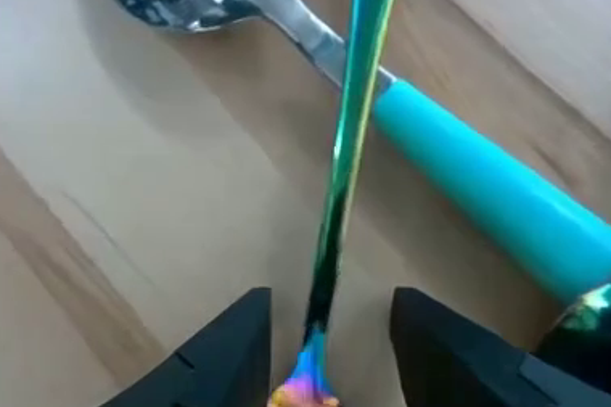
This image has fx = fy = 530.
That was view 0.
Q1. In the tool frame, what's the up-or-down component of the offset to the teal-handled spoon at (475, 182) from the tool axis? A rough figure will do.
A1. Up 3 cm.

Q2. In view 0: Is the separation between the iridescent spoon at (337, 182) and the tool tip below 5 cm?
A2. Yes.

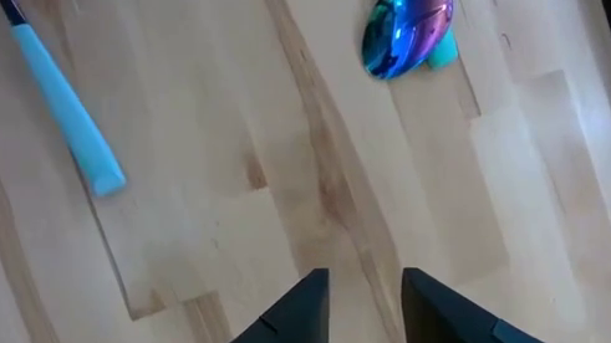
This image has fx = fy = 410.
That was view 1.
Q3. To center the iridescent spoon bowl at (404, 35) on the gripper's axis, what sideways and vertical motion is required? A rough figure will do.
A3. Right 3 cm and up 7 cm.

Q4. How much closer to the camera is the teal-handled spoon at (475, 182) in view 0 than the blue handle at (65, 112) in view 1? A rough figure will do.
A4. 10 cm.

